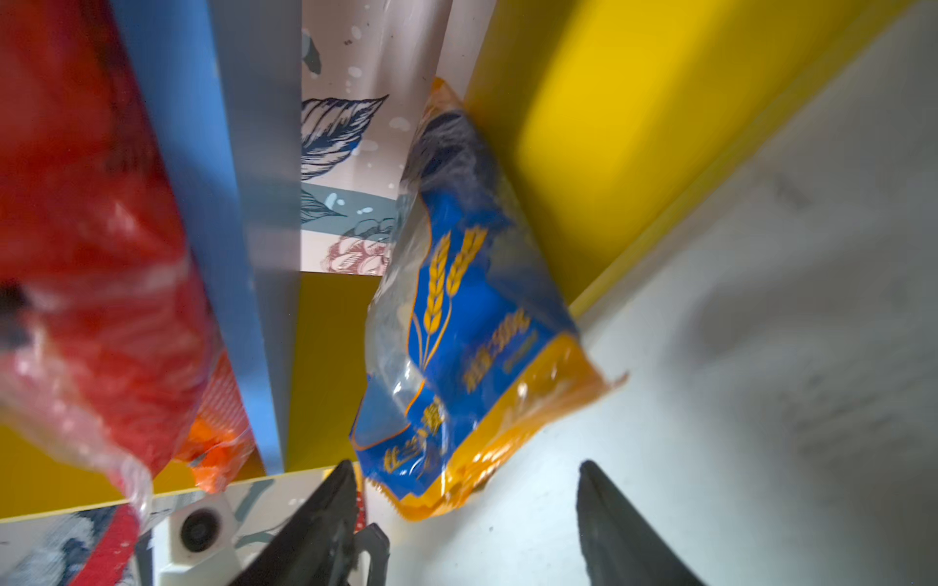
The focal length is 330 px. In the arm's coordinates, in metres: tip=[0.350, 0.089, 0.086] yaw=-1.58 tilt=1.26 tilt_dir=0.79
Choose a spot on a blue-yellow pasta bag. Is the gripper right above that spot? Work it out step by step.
Blue-yellow pasta bag: at (451, 324)
Where the gripper would land: (642, 452)
Offset right in the image ≈ -0.015 m
Offset up in the image ≈ 0.044 m
Image right, in the arm's axes = (cos(yaw), sin(yaw)) = (cos(-1.58), sin(-1.58)) = (-0.009, -1.000)
Image up, in the arm's axes = (-sin(yaw), cos(yaw)) = (1.000, -0.009)
Move = offset right × image right + offset up × image up = -0.015 × (-0.009, -1.000) + 0.044 × (1.000, -0.009) = (0.044, 0.015) m
Target = tip + move = (0.350, 0.089) + (0.044, 0.015) = (0.394, 0.104) m
Length of the move = √(0.044² + 0.015²) = 0.046 m
Lined up (within 0.02 m)? 0.046 ≥ 0.02, so no
